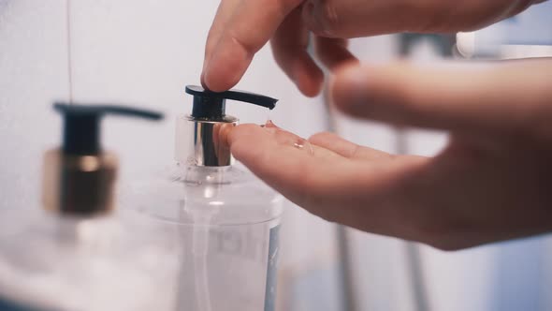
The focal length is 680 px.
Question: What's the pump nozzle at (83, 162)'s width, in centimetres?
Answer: about 3.0 centimetres

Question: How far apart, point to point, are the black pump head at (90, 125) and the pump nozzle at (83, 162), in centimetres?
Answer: about 1.6 centimetres

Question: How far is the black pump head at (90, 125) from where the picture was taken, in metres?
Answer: about 0.282 metres

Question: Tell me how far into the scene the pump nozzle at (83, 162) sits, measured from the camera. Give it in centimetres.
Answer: about 28.0 centimetres

